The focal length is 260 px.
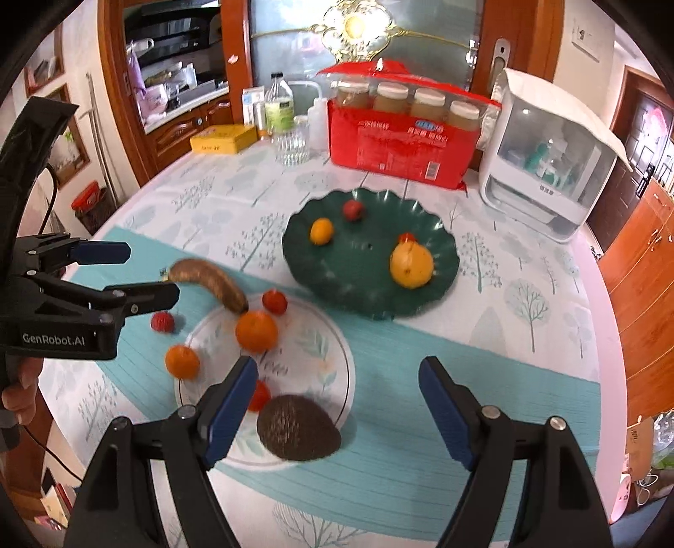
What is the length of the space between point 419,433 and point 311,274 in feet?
0.72

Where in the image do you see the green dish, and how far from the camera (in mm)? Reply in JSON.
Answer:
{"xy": [441, 291], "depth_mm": 292}

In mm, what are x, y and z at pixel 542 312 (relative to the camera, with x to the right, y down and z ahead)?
(314, 34, 303)

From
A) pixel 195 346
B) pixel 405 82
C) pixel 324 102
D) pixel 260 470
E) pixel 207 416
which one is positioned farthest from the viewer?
pixel 324 102

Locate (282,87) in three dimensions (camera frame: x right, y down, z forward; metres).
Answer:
(-0.139, -0.503, 0.484)

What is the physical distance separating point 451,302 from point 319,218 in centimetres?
22.7

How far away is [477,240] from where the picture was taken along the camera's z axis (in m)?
0.39

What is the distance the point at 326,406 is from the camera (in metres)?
0.24

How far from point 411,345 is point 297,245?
0.19 metres

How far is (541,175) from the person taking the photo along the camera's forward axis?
333 mm

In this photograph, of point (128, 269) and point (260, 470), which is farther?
point (128, 269)

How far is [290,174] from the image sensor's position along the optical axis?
48.7 centimetres

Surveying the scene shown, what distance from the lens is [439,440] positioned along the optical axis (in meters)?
0.22

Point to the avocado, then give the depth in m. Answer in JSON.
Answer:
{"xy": [299, 427], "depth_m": 0.177}

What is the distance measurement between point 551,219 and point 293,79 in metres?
0.74

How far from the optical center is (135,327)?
27.5cm

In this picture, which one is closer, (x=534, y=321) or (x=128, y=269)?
(x=534, y=321)

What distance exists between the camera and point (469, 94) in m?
0.30

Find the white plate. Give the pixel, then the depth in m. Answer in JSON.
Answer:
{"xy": [337, 358], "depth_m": 0.269}

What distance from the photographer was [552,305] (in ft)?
1.02
